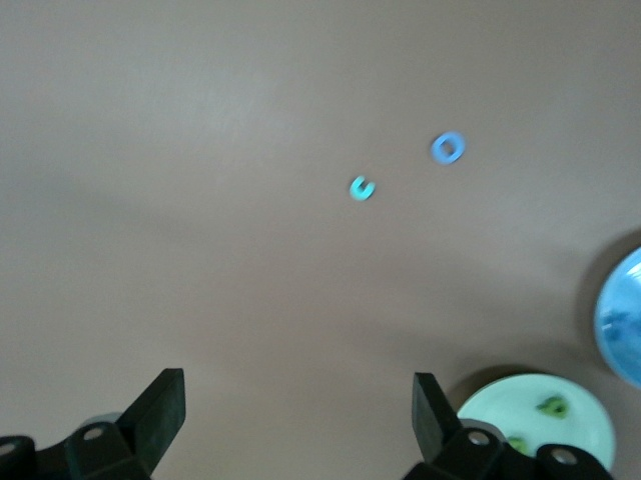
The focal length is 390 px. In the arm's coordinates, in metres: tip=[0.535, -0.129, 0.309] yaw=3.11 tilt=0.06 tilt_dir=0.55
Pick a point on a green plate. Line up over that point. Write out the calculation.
Green plate: at (537, 409)
Going straight down, the gripper lands at: (328, 264)
Offset right in the image ≈ 0.260 m
Offset up in the image ≈ -0.187 m
Image right, in the arm's axes = (cos(yaw), sin(yaw)) = (cos(3.11), sin(3.11)) = (-1.000, 0.032)
Image up, in the arm's axes = (-sin(yaw), cos(yaw)) = (-0.032, -1.000)
Move = offset right × image right + offset up × image up = 0.260 × (-1.000, 0.032) + (-0.187) × (-0.032, -1.000) = (-0.254, 0.195) m
New position = tip + move = (0.535, -0.129) + (-0.254, 0.195) = (0.281, 0.066) m
Distance to move = √((-0.254)² + 0.195²) = 0.320 m
Lined up before moving (within 0.02 m)? 0.320 ≥ 0.02, so no
